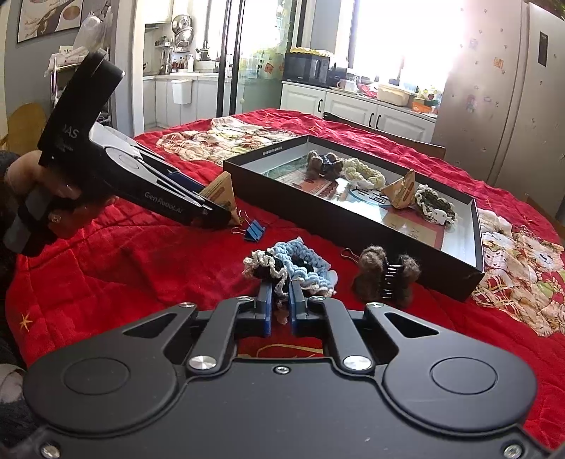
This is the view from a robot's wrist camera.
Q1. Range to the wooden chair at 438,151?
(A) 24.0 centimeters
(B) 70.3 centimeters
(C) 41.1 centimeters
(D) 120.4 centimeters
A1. (B)

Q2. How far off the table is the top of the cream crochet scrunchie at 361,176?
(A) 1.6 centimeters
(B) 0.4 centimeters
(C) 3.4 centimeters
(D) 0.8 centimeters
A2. (C)

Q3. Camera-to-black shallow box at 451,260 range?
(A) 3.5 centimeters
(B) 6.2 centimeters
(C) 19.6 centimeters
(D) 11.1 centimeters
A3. (C)

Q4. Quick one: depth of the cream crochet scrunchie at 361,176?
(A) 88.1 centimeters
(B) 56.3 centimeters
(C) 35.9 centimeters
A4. (C)

